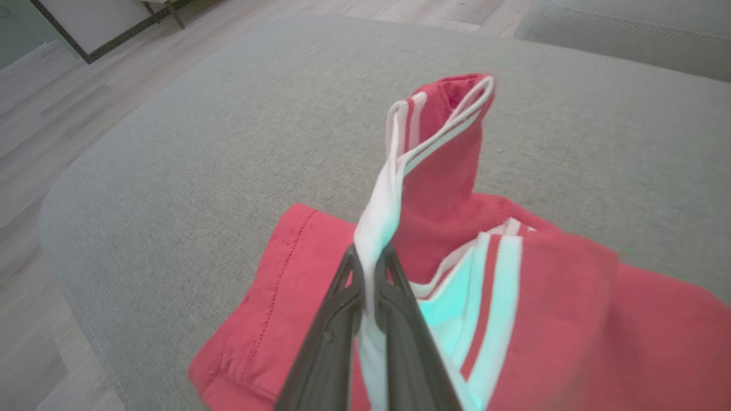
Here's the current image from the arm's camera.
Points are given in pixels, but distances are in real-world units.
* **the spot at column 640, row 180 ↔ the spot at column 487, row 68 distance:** 165 millimetres
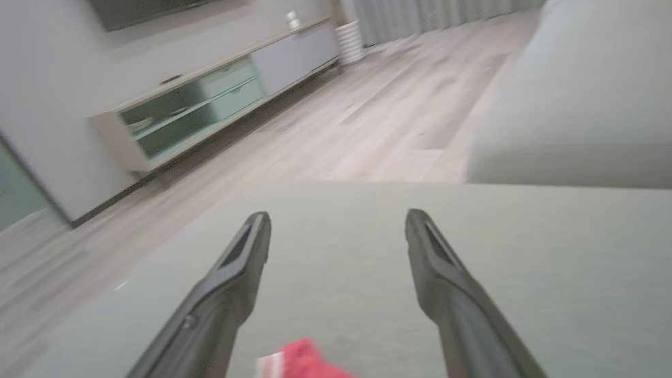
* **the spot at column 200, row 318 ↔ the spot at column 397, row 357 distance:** 197 millimetres
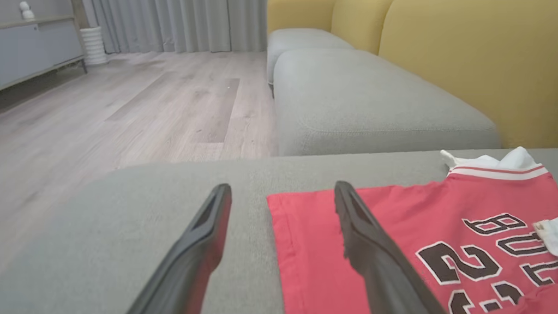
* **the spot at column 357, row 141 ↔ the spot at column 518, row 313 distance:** 486 millimetres
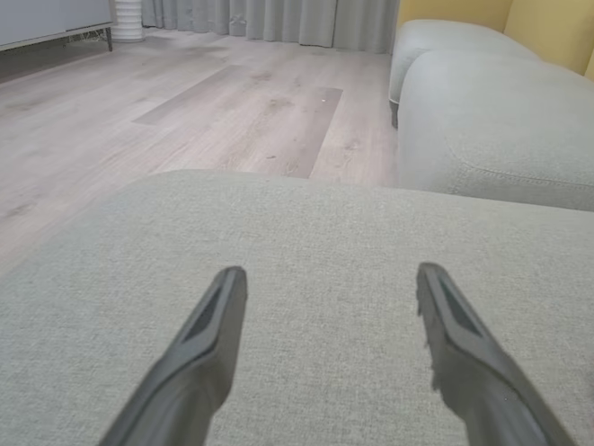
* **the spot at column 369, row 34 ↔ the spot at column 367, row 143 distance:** 2311 millimetres
